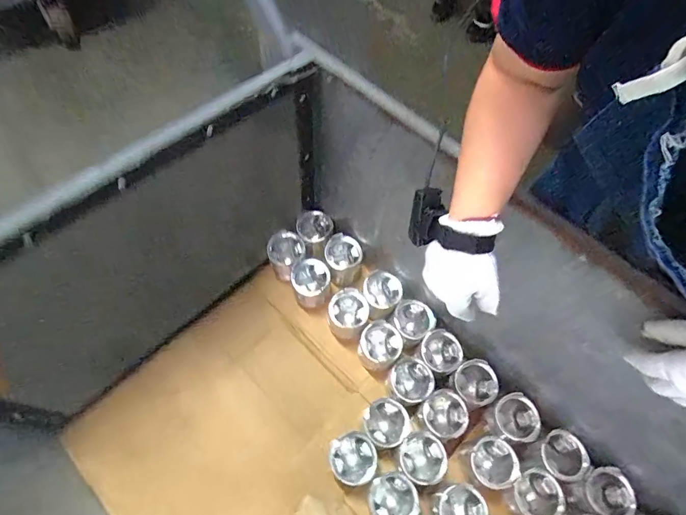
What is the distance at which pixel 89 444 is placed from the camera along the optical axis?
0.725 meters

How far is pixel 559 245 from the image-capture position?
0.498 metres

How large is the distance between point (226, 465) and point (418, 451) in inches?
14.49

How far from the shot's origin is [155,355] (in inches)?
32.08

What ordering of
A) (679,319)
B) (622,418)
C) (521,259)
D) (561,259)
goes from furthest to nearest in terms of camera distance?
(622,418)
(521,259)
(561,259)
(679,319)

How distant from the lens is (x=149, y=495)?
707mm

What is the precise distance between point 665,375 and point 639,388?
0.145 metres

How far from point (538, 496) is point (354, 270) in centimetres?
56.2

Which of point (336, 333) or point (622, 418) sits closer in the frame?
point (622, 418)

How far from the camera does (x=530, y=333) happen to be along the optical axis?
65.7 centimetres

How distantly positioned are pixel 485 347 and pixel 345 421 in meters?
0.323

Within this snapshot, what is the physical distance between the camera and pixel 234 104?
56.9cm

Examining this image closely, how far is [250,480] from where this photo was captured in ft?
2.466

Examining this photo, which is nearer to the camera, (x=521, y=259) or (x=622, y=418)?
(x=521, y=259)

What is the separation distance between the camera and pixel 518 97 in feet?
1.308

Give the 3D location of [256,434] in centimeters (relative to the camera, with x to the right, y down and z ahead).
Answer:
(-17.3, 35.5, 79.5)

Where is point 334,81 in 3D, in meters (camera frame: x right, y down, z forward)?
(-0.013, -0.276, 0.623)

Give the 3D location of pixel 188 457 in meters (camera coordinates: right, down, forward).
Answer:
(-0.294, 0.381, 0.754)

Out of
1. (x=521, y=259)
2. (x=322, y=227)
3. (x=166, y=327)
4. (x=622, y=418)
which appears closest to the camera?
(x=521, y=259)

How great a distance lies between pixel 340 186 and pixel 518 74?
0.468 m

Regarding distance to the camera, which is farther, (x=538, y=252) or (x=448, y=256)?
(x=538, y=252)

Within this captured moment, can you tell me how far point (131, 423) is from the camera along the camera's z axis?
2.489 feet

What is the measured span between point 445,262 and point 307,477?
53.6 cm
